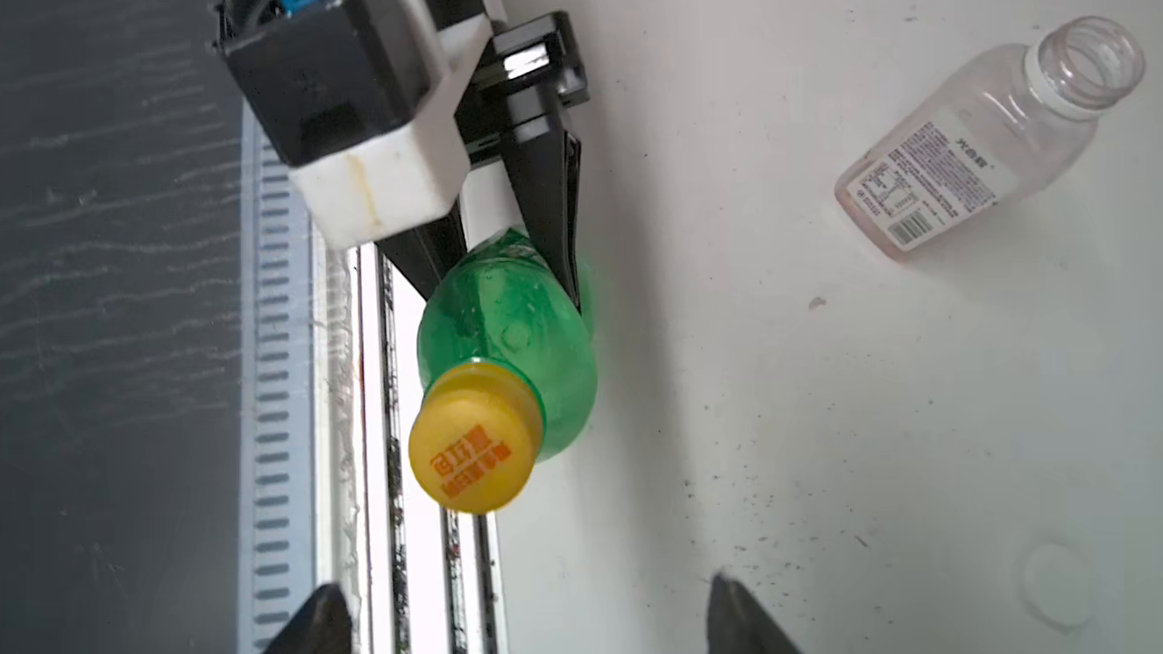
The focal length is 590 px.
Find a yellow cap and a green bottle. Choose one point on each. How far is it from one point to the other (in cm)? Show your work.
Yellow cap: at (473, 446), depth ≈ 13.1 cm
Green bottle: at (508, 369), depth ≈ 14.5 cm
Difference in the image plane ≈ 1.6 cm
Depth difference = 14.5 - 13.1 = 1.4 cm
Total distance = sqrt(difference in the image plane^2 + depth difference^2) = sqrt(1.6^2 + 1.4^2) = 2.1 cm
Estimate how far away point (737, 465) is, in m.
0.34
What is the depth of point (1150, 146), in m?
0.41
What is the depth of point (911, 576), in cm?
33.2
